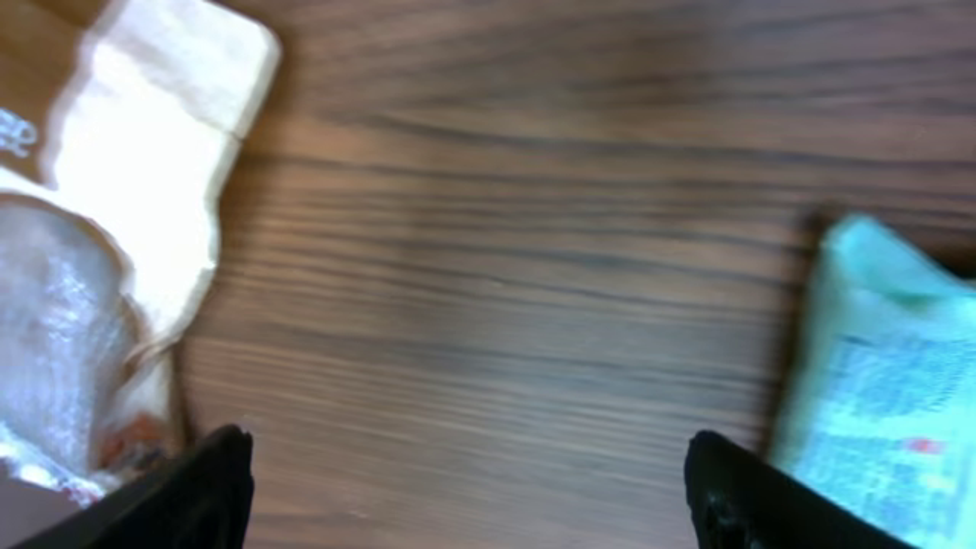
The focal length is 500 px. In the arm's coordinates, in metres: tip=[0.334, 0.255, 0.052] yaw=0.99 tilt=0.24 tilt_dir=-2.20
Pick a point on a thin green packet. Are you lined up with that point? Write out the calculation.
Thin green packet: at (876, 426)
Where the gripper would land: (531, 310)
Error right in the image ≈ 0.081 m
Error up in the image ≈ -0.005 m
Image right, in the arm's axes = (cos(yaw), sin(yaw)) = (cos(0.99), sin(0.99)) = (0.549, 0.836)
Image up, in the arm's axes = (-sin(yaw), cos(yaw)) = (-0.836, 0.549)
Move = error right × image right + error up × image up = 0.081 × (0.549, 0.836) + (-0.005) × (-0.836, 0.549) = (0.049, 0.065) m
Goal = tip + move = (0.334, 0.255) + (0.049, 0.065) = (0.383, 0.320) m
Length of the move = √(0.049² + 0.065²) = 0.081 m
Lined up (within 0.02 m)? 0.081 ≥ 0.02, so no
